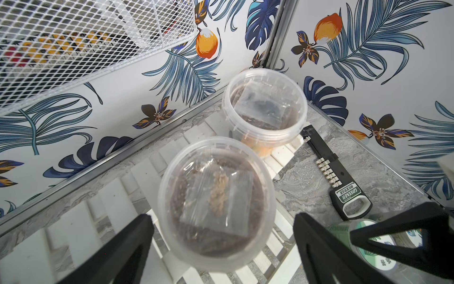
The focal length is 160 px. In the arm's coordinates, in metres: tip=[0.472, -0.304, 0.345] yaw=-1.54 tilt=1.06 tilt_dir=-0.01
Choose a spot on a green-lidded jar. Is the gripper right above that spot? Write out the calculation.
Green-lidded jar: at (380, 262)
Spot straight below the gripper: (214, 240)
Error right in the image ≈ 0.309 m
Error up in the image ≈ -0.036 m
Image right, in the arm's axes = (cos(yaw), sin(yaw)) = (cos(-1.54), sin(-1.54)) = (0.031, -1.000)
Image up, in the arm's axes = (-sin(yaw), cos(yaw)) = (1.000, 0.031)
Move = error right × image right + error up × image up = 0.309 × (0.031, -1.000) + (-0.036) × (1.000, 0.031) = (-0.026, -0.310) m
New position = tip + move = (0.472, -0.304) + (-0.026, -0.310) = (0.446, -0.614) m
Distance to move = √((-0.026)² + (-0.310)²) = 0.311 m
Lined up (within 0.02 m)? 0.311 ≥ 0.02, so no
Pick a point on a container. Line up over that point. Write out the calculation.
Container: at (264, 99)
Spot straight below the gripper: (214, 240)
Error right in the image ≈ 0.034 m
Error up in the image ≈ 0.085 m
Image right, in the arm's axes = (cos(yaw), sin(yaw)) = (cos(-1.54), sin(-1.54)) = (0.031, -1.000)
Image up, in the arm's axes = (-sin(yaw), cos(yaw)) = (1.000, 0.031)
Move = error right × image right + error up × image up = 0.034 × (0.031, -1.000) + 0.085 × (1.000, 0.031) = (0.086, -0.031) m
New position = tip + move = (0.472, -0.304) + (0.086, -0.031) = (0.558, -0.335) m
Distance to move = √(0.086² + (-0.031)²) = 0.091 m
Lined up before moving (within 0.02 m)? 0.091 ≥ 0.02, so no
